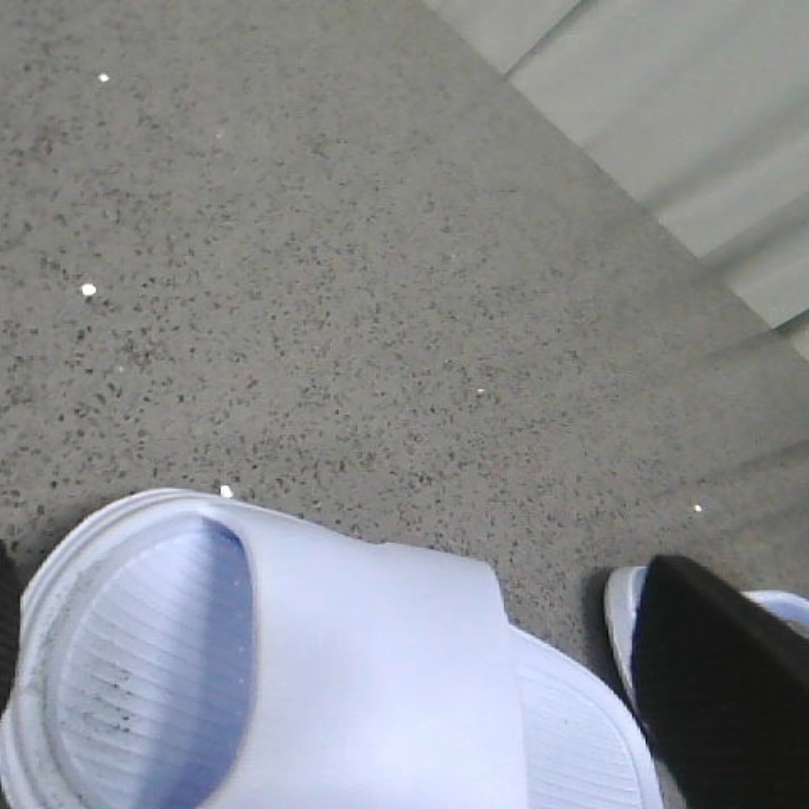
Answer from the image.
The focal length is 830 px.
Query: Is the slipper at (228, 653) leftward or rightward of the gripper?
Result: Left.
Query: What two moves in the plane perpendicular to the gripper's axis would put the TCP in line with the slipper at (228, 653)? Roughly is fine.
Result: 3 centimetres left, then 7 centimetres down.
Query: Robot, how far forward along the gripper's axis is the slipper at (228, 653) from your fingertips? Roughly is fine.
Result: 8 centimetres.
